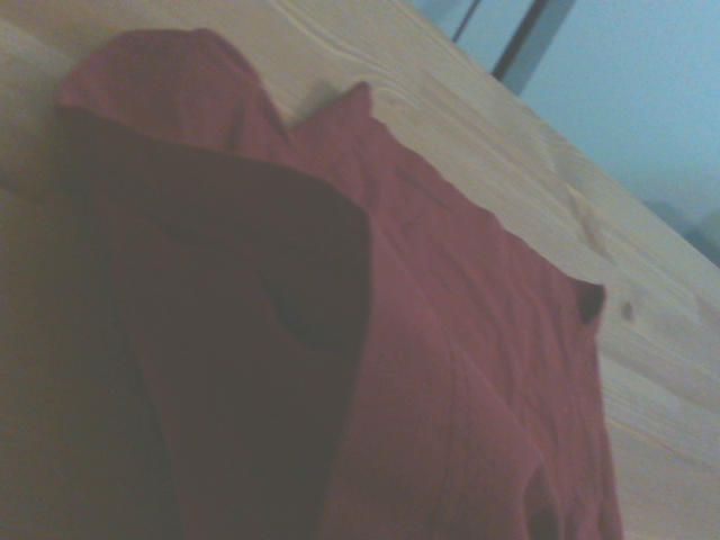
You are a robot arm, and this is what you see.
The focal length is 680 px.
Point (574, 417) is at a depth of 388mm.
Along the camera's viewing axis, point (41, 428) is 196mm out.
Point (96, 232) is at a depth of 228mm.
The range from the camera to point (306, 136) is 312mm.
